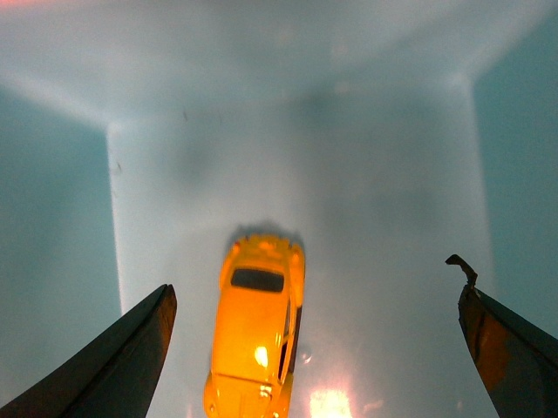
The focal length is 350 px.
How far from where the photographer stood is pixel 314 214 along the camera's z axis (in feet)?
0.670

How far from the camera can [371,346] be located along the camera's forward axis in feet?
0.658

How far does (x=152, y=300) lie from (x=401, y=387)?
169 millimetres

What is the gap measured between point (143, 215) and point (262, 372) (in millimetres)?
118

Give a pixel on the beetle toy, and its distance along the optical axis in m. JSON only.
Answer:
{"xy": [255, 326], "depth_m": 0.168}

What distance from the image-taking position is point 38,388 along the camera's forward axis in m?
0.063

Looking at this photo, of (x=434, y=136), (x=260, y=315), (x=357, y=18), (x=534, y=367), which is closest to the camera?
(x=534, y=367)

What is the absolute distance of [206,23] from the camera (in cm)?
12.9

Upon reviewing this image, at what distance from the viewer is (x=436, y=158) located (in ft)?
0.649

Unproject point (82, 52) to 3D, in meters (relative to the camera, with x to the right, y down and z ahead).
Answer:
(-0.081, -0.067, 0.142)

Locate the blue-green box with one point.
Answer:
[52, 262]

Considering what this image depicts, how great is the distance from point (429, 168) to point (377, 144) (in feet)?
0.106

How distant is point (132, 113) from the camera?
0.690 feet

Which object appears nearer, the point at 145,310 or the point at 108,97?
the point at 145,310

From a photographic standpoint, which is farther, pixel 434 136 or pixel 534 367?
pixel 434 136

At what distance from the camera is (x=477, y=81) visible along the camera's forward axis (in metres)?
0.188

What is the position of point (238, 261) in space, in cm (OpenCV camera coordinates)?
(-2.1, 2.5, 18.3)

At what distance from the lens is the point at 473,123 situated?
19.6 cm

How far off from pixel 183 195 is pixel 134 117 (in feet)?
0.188
